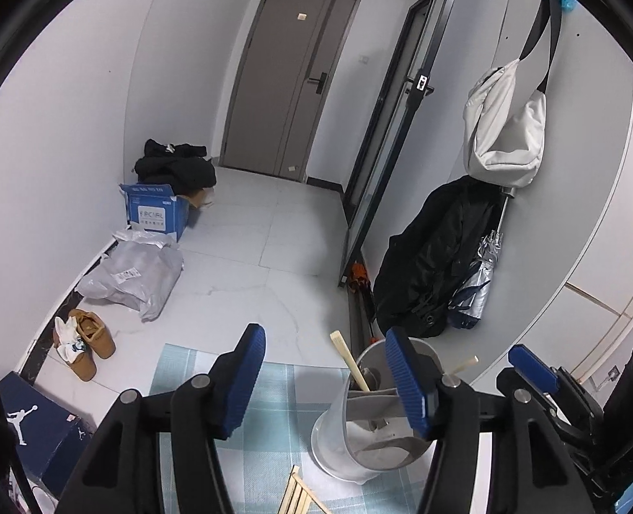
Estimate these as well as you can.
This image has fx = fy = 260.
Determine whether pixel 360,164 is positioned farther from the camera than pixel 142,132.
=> Yes.
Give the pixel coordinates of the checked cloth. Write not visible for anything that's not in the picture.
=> 272,410
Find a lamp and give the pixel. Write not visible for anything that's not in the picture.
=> not visible
